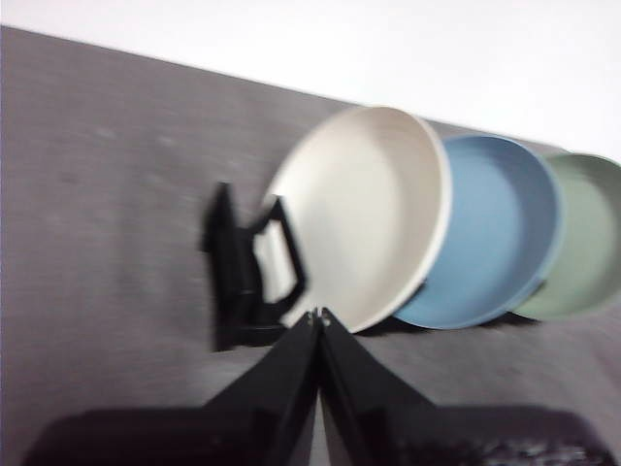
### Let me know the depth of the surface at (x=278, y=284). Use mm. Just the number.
415

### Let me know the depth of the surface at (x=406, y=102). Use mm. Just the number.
823

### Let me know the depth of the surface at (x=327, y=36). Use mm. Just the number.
688

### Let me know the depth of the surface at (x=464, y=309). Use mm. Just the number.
402

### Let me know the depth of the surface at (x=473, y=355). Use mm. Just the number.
473

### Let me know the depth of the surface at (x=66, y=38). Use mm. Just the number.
588

